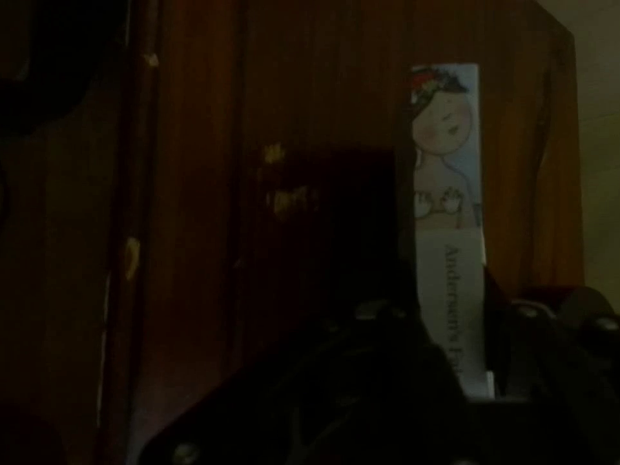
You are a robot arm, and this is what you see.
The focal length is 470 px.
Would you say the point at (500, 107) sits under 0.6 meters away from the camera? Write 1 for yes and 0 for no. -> 1
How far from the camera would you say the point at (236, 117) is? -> 0.180 meters
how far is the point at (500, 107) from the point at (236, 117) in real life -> 0.207 meters
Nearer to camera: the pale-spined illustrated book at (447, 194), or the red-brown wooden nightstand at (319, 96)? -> the pale-spined illustrated book
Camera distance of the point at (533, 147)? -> 0.337 meters
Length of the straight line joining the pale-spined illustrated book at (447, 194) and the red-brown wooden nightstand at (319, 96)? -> 0.089 meters
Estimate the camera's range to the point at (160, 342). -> 0.155 meters
